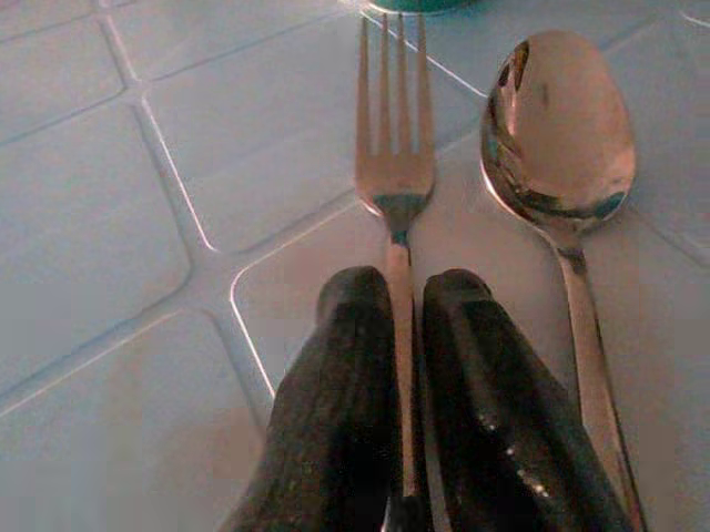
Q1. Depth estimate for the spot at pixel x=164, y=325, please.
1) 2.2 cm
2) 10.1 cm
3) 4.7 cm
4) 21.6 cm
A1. 2

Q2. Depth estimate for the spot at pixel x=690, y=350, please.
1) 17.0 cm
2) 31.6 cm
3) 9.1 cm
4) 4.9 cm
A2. 3

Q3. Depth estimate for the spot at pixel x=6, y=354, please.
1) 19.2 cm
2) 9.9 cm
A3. 2

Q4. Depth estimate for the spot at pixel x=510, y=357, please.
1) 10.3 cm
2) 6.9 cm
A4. 2

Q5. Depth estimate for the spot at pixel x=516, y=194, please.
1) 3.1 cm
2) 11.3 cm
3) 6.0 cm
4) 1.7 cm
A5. 2

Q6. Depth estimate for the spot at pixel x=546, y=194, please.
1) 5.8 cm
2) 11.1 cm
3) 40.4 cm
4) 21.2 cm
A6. 2

